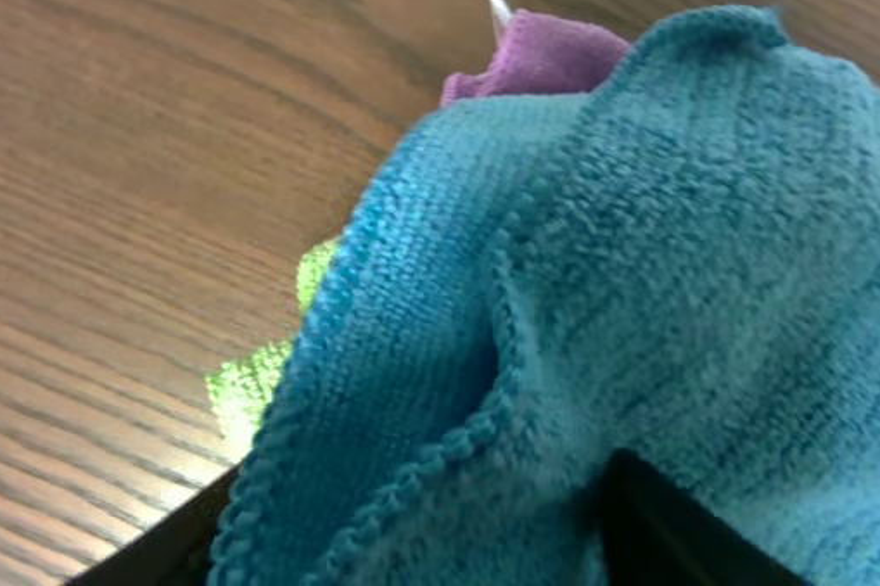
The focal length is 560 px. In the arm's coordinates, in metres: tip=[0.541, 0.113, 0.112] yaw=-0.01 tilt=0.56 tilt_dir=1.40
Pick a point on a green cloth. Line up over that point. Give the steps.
Green cloth: pixel (242, 381)
Spot straight below the gripper: (408, 393)
Gap right in the picture: about -0.045 m
Gap up in the picture: about 0.011 m
Picture right, in the arm's axes = (cos(yaw), sin(yaw)) = (cos(-0.01), sin(-0.01)) = (1.000, -0.010)
Picture up, in the arm's axes = (-sin(yaw), cos(yaw)) = (0.010, 1.000)
Move = gap right * picture right + gap up * picture up = -0.045 * (1.000, -0.010) + 0.011 * (0.010, 1.000) = (-0.045, 0.011) m
New position = tip + move = (0.541, 0.113) + (-0.045, 0.011) = (0.496, 0.124) m
Distance to move = sqrt((-0.045)^2 + 0.011^2) = 0.046 m
Lined up already (within 0.02 m)? 0.046 >= 0.02, so no
